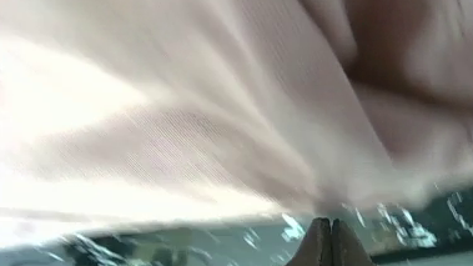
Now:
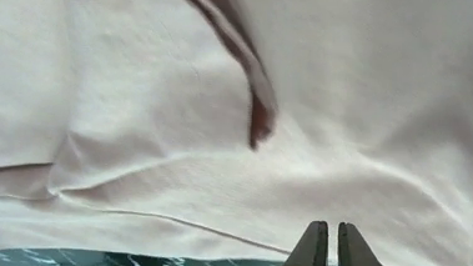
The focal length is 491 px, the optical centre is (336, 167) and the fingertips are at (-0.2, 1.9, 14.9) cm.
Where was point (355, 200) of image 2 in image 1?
[151, 146]
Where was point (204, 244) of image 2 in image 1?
[23, 228]
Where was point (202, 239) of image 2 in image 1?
[19, 223]
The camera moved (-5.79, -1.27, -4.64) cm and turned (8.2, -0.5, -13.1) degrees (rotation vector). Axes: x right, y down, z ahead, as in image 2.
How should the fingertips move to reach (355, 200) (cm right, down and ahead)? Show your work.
Match in image 1: (151, 146)
Lens distortion: small
Corrected for the turn = (151, 146) rotated by (-8.2, 0.5, 13.1) degrees = (158, 175)
Disparity in x = 158 − 355 = -197 px
Pixels from centre = 158 − 336 = -178 px
Depth = (focal length × move right − pixels from centre × move ahead) ÷ disparity = (491 × (-5.79) − (-178) × (-4.64)) ÷ (-197) = (-2842.89 − 825.92) ÷ (-197) = -3668.81 ÷ (-197) = 18.6 cm
Right of the camera = (x − centre x) × depth ÷ focal length = (355 − 336) × 18.6 ÷ 491 = 0.7 cm
Down from the camera = (y − centre y) × depth ÷ focal length = (200 − 167) × 18.6 ÷ 491 = 1.3 cm
Offset = (right, down, depth) − fingertips = (0.7, 1.3, 18.6) − (-0.2, 1.9, 14.9) = (0.9, -0.6, 3.7) cm
Is that point where the fingertips would close? no
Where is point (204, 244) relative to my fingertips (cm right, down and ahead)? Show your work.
Match in image 1: (23, 228)
Lens distortion: small
Corrected for the turn = (23, 228) rotated by (-8.2, 0.5, 13.1) degrees = (10, 226)
Disparity in x = 10 − 204 = -194 px
Pixels from centre = 10 − 336 = -326 px
Depth = (focal length × move right − pixels from centre × move ahead) ÷ disparity = (491 × (-5.79) − (-326) × (-4.64)) ÷ (-194) = (-2842.89 − 1512.64) ÷ (-194) = -4355.53 ÷ (-194) = 22.5 cm
Right of the camera = (x − centre x) × depth ÷ focal length = (204 − 336) × 22.5 ÷ 491 = -6.0 cm
Down from the camera = (y − centre y) × depth ÷ focal length = (244 − 167) × 22.5 ÷ 491 = 3.5 cm
Offset = (right, down, depth) − fingertips = (-6.0, 3.5, 22.5) − (-0.2, 1.9, 14.9) = (-5.8, 1.6, 7.6) cm
Is that point where the fingertips would close? no
